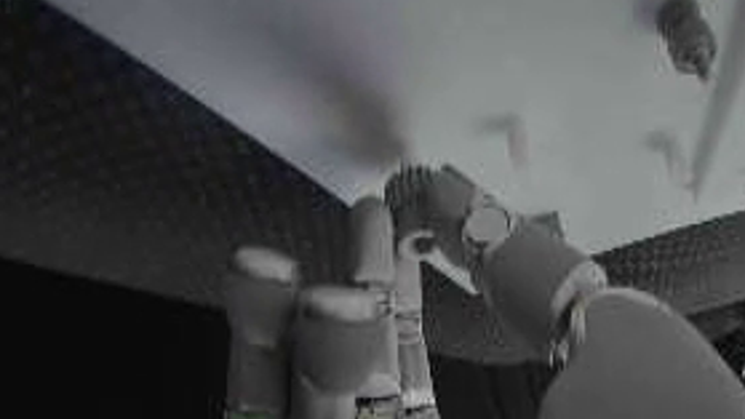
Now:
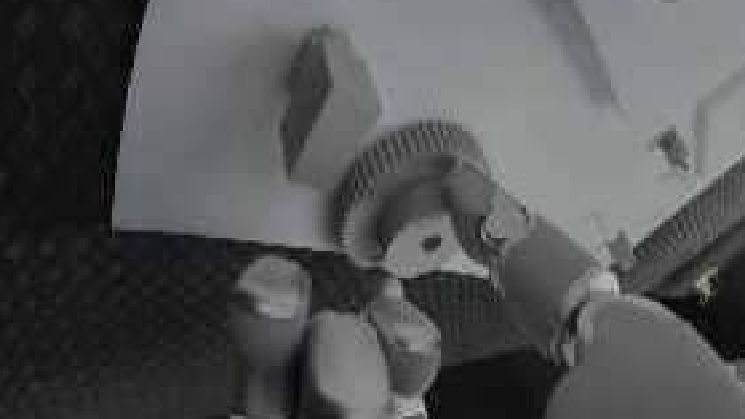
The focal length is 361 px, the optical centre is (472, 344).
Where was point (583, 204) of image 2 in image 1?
[482, 72]
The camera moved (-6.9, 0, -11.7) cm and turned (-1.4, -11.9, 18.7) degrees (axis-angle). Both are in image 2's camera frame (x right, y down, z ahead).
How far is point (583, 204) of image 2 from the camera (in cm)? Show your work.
Match in image 1: (482, 72)
Lens distortion: too large to triangulate
Estimated depth ≈ 21.6 cm
